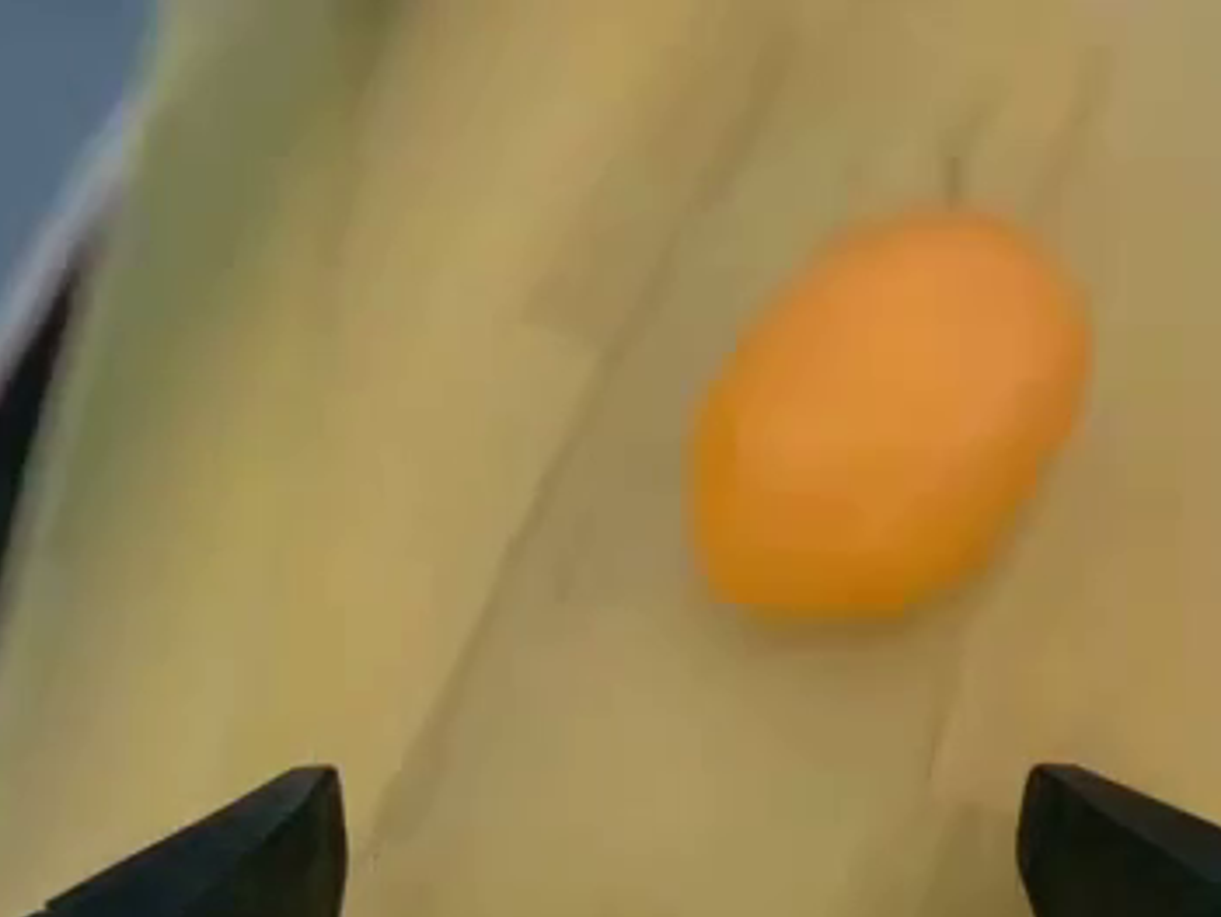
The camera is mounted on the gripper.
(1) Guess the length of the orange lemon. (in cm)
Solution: 7.8 centimeters
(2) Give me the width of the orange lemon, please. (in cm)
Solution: 5.3 centimeters
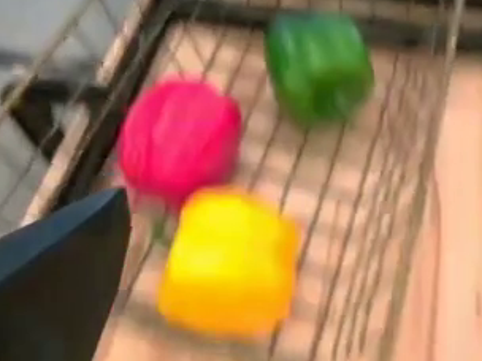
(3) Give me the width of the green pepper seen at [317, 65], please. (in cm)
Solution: 7.1 centimeters
